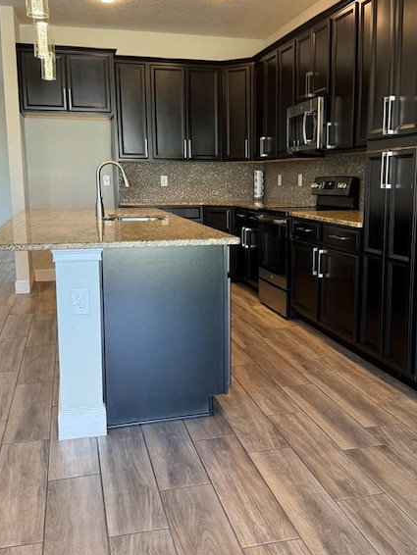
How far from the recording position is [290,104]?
16.4ft

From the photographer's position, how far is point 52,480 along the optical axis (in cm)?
219

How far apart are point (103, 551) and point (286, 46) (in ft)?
14.7

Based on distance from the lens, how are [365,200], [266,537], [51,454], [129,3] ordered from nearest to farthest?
[266,537]
[51,454]
[365,200]
[129,3]

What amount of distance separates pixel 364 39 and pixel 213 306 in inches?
88.0

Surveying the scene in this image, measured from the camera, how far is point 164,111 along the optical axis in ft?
19.6

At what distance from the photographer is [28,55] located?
17.9 ft

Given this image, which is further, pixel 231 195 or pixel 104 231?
pixel 231 195

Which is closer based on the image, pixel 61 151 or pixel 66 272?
pixel 66 272

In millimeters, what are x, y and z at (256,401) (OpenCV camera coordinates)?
(254, 650, 2902)

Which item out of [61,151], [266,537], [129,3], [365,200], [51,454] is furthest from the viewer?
[61,151]

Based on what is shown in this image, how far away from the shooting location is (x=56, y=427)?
2.67 meters

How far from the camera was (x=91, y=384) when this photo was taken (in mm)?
2541

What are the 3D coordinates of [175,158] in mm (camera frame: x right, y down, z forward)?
(-357, -1297, 6037)

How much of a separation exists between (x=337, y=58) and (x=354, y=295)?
184 centimetres

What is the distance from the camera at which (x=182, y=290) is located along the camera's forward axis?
103 inches

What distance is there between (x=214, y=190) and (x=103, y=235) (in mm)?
4086

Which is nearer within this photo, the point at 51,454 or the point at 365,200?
the point at 51,454

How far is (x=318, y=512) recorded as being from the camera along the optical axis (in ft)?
6.30

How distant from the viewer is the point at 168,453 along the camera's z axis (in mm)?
2379

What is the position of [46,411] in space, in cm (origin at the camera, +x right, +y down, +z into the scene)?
(-81, 67, 285)

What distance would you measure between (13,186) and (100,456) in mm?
3760

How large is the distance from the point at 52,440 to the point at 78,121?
4262mm
